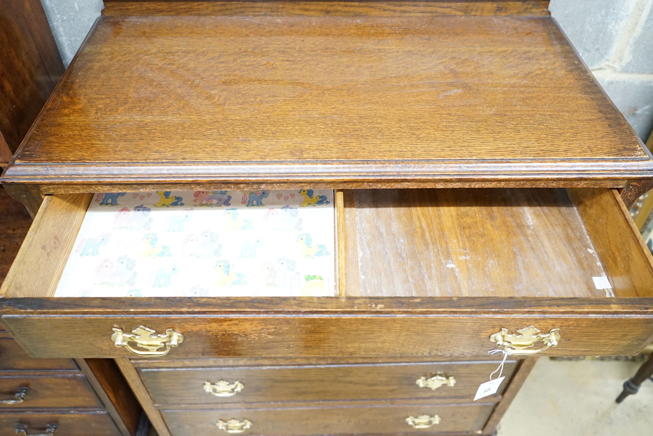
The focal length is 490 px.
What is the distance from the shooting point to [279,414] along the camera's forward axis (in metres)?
1.06

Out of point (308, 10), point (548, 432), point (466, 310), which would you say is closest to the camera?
point (466, 310)

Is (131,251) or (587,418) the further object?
(587,418)

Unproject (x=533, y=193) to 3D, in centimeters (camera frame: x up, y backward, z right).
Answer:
(5, -104, 44)

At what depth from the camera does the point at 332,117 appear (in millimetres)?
804

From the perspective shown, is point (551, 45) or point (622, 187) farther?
point (551, 45)

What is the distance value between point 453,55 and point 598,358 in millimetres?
1115

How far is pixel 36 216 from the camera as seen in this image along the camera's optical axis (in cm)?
76

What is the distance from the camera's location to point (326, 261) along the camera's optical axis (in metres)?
0.89

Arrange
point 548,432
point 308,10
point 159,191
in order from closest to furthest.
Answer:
point 159,191 → point 308,10 → point 548,432

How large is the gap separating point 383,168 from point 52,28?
847mm

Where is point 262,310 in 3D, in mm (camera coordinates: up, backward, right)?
(-129, -686, -89)

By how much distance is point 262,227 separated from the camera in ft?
3.09

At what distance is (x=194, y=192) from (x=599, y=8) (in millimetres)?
982

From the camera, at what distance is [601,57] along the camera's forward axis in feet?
3.88

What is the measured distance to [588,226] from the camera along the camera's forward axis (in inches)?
37.2

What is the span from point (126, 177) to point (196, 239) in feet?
0.74

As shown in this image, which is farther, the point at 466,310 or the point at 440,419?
the point at 440,419

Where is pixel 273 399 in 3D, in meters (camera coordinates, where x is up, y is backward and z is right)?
(-0.37, -1.01, -0.11)

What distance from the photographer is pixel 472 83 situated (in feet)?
2.88

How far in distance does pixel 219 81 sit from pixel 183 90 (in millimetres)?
65

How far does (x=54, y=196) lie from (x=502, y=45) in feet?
2.83

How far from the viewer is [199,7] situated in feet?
3.34
